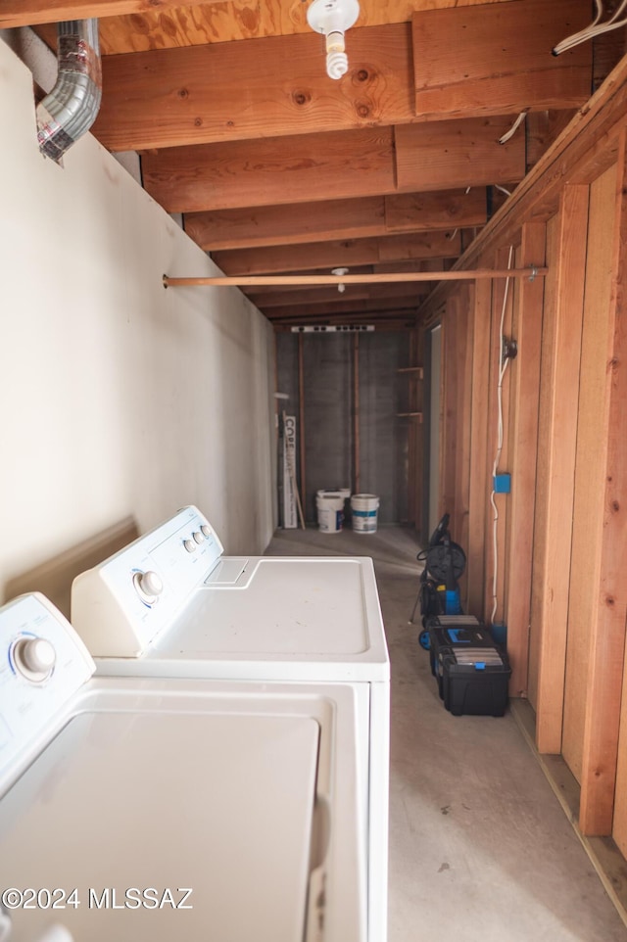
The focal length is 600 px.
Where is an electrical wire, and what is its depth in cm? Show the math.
Position in the image: (500, 446)
Edge pixels: (490, 622), (509, 250)
Span in pixels = √((509 − 490)² + (622 − 250)²) = 372 px
Real span ≈ 167.1 cm
Depth = focal length × real span / span in pixels = 600 × 167.1 / 372 = 269.5 cm
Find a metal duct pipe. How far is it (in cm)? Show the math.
Position in the image: (72, 89)
Edge pixels: (55, 161), (87, 20)
Span in pixels = √((87 − 55)² + (161 − 20)²) = 145 px
Real span ≈ 33.4 cm
Depth = focal length × real span / span in pixels = 600 × 33.4 / 145 = 138.2 cm
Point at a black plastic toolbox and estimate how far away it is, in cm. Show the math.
Position in the image: (468, 666)
Edge pixels: (444, 615), (492, 715)
Span in pixels = √((492 − 444)² + (715 − 615)²) = 111 px
Real span ≈ 43.9 cm
Depth = focal length × real span / span in pixels = 600 × 43.9 / 111 = 237.3 cm
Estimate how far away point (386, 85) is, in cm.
168.1
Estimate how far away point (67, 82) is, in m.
1.373
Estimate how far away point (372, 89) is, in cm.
168.8
